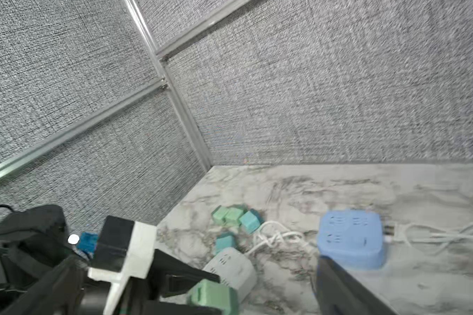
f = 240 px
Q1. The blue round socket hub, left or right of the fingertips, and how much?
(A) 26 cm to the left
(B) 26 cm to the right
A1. (B) 26 cm to the right

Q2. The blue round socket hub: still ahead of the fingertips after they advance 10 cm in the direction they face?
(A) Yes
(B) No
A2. (A) Yes

